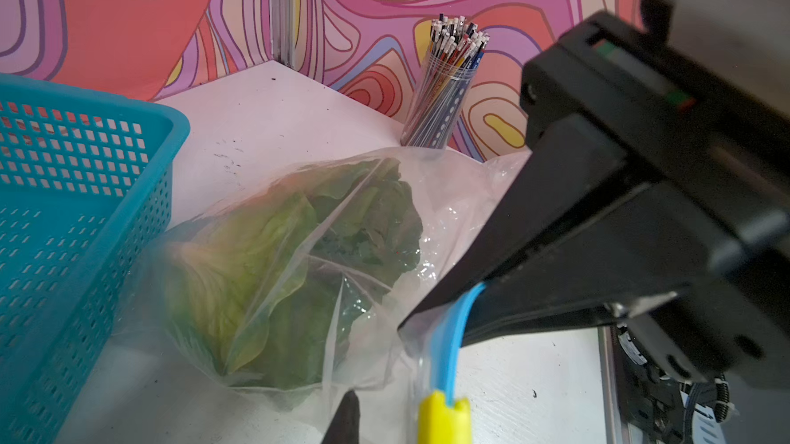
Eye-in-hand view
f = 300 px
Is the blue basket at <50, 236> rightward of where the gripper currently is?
No.
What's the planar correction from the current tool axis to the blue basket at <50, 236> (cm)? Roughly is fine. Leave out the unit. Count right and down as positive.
[-32, 4]
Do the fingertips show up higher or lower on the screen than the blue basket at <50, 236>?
Lower.
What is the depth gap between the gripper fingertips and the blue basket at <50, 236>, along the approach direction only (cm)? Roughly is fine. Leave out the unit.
20
